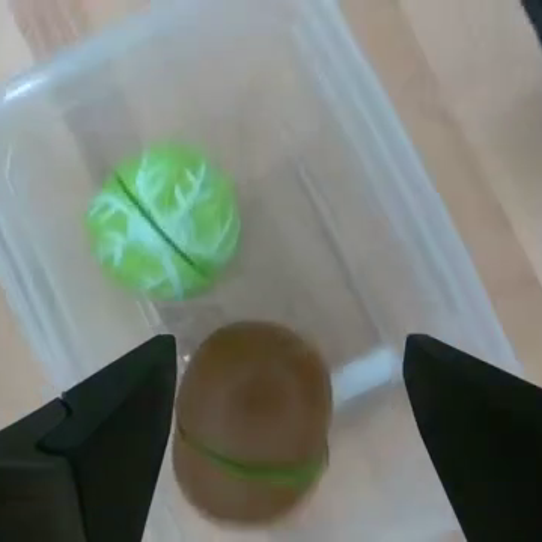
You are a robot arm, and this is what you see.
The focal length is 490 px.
the brown kiwi at (x=250, y=419) ahead of fingertips along the gripper's axis: 2 cm
finger alignment to the brown kiwi at (x=250, y=419): Left by 1 cm and down by 3 cm
